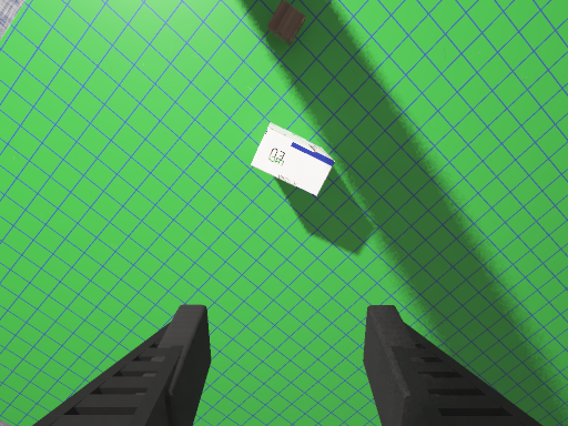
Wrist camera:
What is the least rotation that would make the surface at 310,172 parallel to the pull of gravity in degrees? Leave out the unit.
90
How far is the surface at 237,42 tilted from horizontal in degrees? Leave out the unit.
0
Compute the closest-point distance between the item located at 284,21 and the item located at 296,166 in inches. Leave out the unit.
3.1
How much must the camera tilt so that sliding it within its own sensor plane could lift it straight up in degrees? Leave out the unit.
72
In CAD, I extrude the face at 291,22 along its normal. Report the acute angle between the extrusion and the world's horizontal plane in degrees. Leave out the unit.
90
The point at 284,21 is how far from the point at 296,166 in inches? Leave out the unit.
5.7
